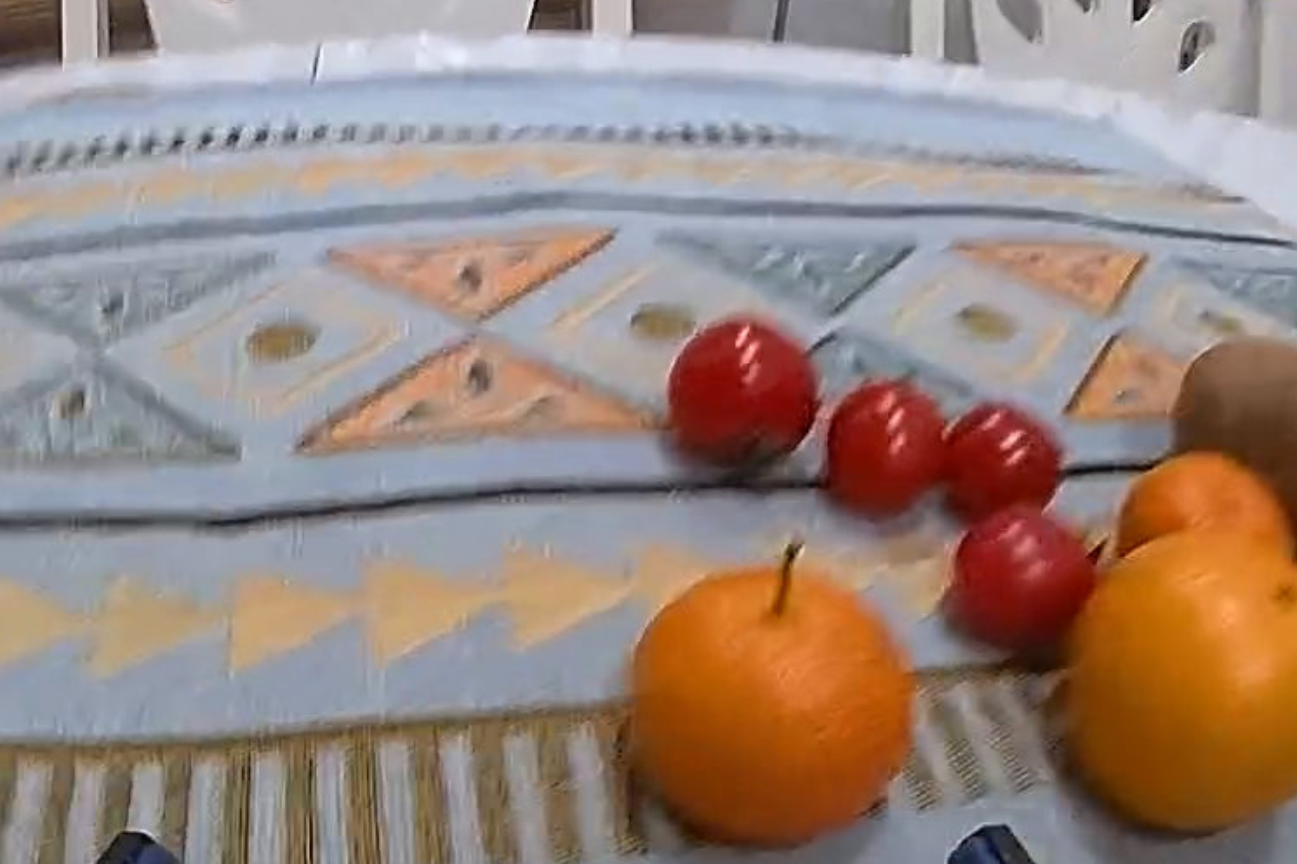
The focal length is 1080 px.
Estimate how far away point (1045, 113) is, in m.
0.496
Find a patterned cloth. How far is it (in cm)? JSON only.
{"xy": [202, 470], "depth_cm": 22.9}
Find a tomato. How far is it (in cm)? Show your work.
Location: (887, 430)
Endpoints: (884, 381), (884, 515)
Size in the image = 515 - 381 = 134 px
Real size: about 3.0 cm
Depth = focal length * real size / size in the image = 1080 * 3.0 / 134 = 24.2 cm
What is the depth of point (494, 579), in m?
0.210
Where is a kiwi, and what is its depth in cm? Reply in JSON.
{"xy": [1273, 405], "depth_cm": 21.6}
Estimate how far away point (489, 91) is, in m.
0.426
